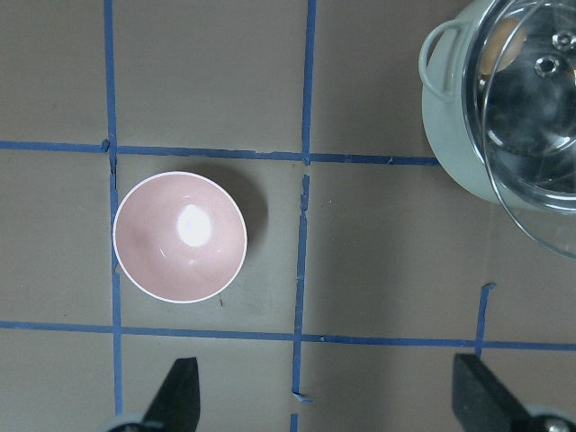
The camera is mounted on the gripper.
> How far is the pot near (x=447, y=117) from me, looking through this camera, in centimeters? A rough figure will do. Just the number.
41
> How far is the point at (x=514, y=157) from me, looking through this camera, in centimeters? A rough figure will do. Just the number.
46
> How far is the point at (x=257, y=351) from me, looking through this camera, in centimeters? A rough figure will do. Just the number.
56
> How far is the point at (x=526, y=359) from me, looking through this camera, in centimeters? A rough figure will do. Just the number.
55
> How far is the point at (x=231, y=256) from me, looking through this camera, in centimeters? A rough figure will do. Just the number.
51
